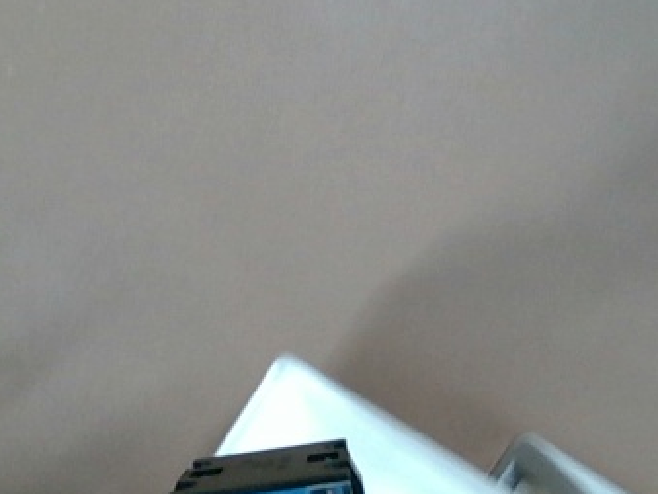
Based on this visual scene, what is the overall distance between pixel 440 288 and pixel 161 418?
136 millimetres

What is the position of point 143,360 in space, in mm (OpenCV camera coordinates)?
(-81, 50, 328)

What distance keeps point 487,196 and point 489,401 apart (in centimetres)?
9.1

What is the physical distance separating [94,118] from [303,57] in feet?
0.300

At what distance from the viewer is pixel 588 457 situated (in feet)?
1.109

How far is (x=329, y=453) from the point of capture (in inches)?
5.86

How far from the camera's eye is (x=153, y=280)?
0.326m

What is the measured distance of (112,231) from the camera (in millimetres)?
324

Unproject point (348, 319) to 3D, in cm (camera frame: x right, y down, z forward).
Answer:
(0.8, 3.2, 33.0)

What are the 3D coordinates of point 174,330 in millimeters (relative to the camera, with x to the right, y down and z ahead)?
(-67, 37, 328)

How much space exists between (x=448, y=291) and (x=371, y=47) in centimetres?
10.9

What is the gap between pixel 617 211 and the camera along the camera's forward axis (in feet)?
1.084

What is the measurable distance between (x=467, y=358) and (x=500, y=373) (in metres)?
0.017

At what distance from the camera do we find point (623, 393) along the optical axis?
1.104 ft

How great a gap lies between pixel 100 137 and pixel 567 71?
0.656 ft

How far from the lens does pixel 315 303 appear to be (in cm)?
32.9

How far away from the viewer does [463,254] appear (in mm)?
330

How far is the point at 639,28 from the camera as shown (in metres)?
0.326
